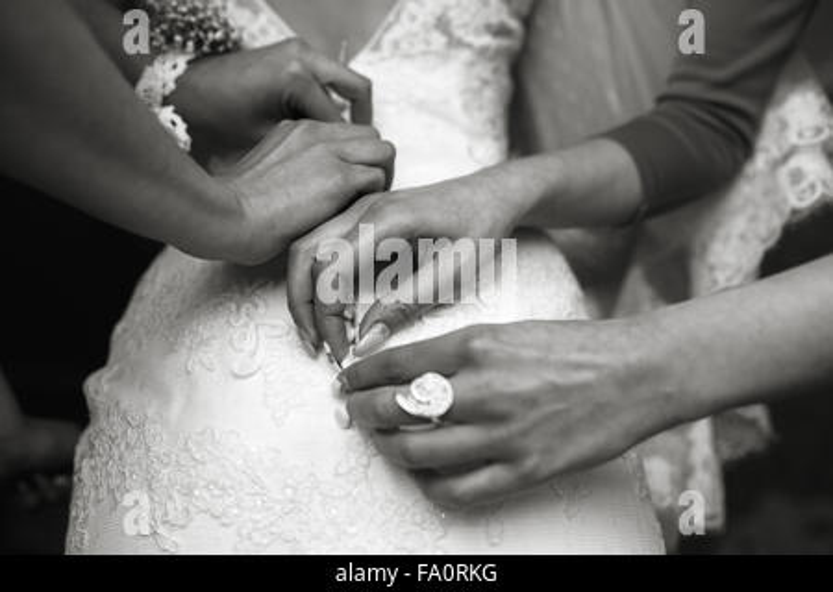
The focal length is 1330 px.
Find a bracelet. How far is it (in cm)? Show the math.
Pixel: (161, 89)
Endpoints: (160, 56), (182, 148)
Apparent size = √((182 − 160)² + (148 − 56)²) = 95 px
Real size ≈ 5.7 cm
Distance from the camera = focal length × real size ÷ apparent size = 1330 × 5.7 ÷ 95 = 79.8 cm
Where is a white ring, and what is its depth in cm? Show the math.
Pixel: (428, 396)
Endpoints: (397, 404), (452, 389)
Apparent size = √((452 − 397)² + (404 − 389)²) = 57 px
Real size ≈ 2.7 cm
Distance from the camera = focal length × real size ÷ apparent size = 1330 × 2.7 ÷ 57 = 63.0 cm
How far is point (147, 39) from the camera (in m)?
0.803
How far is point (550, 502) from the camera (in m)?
0.669
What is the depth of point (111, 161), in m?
0.606
